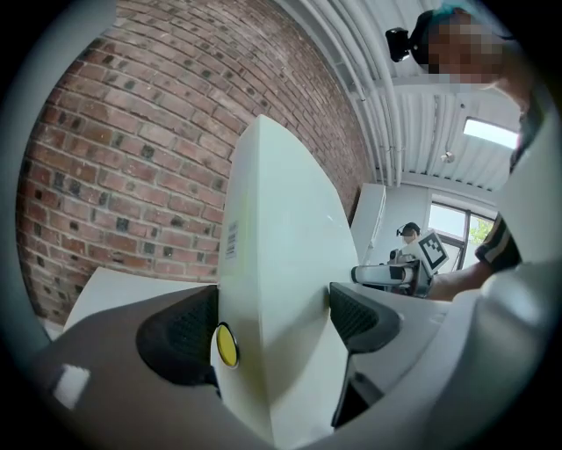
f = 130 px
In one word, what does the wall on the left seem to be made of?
Brick
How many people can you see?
I can see two people.
distance the box seen at [277, 289] and the surface at [230, 148]
A rough figure will do. Answer in a sentence.
From the box seen at [277, 289] to the surface at [230, 148] it is 53 cm.
What depth would a depth sensor at the camera report for the surface at [230, 148]? A rough figure will do. Answer in a sentence.
The surface at [230, 148] has a depth from the camera of 44 cm.
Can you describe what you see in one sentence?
My gripper is holding a large white object with a barcode label and a yellow oval on it, in a room where people are wearing gear on their heads.
